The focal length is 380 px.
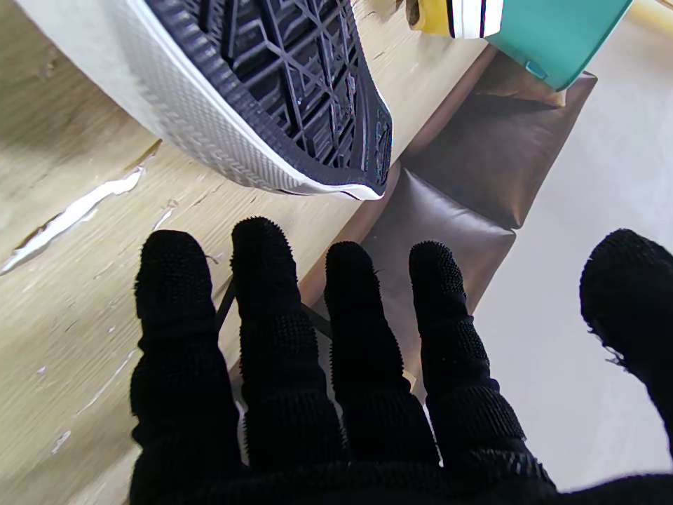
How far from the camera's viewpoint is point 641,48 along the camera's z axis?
0.627 metres

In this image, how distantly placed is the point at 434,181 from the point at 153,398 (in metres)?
0.544

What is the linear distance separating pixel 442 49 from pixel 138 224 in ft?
1.335

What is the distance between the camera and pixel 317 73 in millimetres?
123

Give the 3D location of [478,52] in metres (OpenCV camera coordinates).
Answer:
(0.237, -0.334, 0.616)

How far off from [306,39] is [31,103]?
8.0 centimetres

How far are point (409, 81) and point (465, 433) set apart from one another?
388 mm

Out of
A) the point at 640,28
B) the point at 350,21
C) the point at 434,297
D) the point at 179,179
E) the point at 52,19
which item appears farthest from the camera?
the point at 640,28

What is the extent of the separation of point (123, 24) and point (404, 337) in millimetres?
473

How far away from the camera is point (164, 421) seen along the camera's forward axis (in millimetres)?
82

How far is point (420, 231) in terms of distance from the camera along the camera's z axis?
551 millimetres

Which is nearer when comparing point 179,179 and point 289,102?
point 289,102

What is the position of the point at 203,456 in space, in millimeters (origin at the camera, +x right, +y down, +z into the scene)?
(-26, 40, 78)

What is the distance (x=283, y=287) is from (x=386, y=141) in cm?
18.0

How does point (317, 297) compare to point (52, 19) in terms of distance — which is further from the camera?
point (317, 297)

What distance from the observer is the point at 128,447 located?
1.144ft

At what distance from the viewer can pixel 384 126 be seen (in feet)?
0.784

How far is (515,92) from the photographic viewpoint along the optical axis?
61.4cm

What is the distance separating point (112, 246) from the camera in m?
0.180

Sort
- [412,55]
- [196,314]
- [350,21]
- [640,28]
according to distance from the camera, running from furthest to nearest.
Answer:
[640,28] > [412,55] > [350,21] > [196,314]

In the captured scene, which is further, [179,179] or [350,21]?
[179,179]

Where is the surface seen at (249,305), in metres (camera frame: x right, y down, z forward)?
(-0.022, 0.014, 0.102)

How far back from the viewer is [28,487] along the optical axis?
24.0 cm
